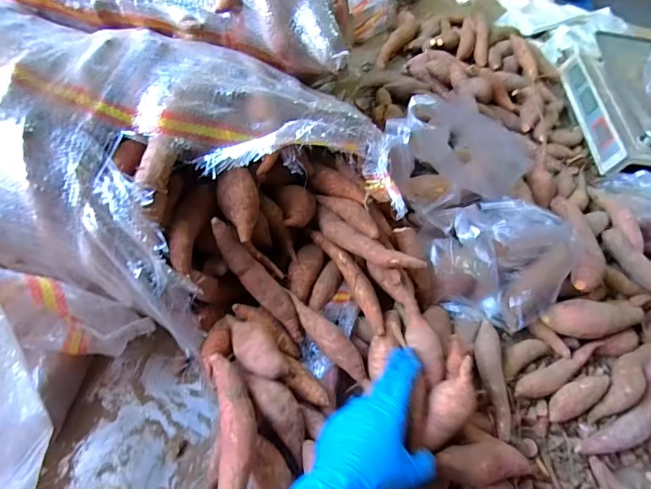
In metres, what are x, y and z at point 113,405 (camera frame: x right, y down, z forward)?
(-0.233, 0.177, 0.474)

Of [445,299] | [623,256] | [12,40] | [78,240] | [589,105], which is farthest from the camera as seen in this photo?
[589,105]

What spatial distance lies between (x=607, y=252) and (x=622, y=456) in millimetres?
275

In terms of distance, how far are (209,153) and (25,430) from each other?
0.280 metres

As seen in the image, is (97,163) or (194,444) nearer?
(97,163)

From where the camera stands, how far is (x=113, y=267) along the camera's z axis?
40.4 centimetres

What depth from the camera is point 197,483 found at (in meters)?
0.442

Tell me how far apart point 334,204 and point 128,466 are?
36.4cm

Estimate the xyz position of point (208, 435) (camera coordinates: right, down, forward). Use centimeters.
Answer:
(-12.8, 20.7, 47.1)

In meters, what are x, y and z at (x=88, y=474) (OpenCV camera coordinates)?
(-0.239, 0.231, 0.436)

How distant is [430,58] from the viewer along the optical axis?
870mm

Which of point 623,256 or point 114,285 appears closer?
point 114,285

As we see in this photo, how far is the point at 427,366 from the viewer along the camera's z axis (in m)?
0.452

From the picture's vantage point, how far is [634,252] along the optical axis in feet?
2.011

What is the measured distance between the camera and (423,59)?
0.879 metres

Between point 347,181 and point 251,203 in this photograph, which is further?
point 347,181

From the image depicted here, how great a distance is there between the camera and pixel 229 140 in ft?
1.470

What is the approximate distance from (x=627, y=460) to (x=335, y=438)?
377 millimetres

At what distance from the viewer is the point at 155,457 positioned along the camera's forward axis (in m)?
0.451

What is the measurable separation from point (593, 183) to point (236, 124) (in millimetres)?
665

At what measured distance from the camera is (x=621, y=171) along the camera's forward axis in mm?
753

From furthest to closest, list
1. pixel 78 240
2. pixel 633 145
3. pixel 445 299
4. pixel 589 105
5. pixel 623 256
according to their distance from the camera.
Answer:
pixel 589 105
pixel 633 145
pixel 623 256
pixel 445 299
pixel 78 240

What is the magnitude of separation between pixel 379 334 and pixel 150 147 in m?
0.308
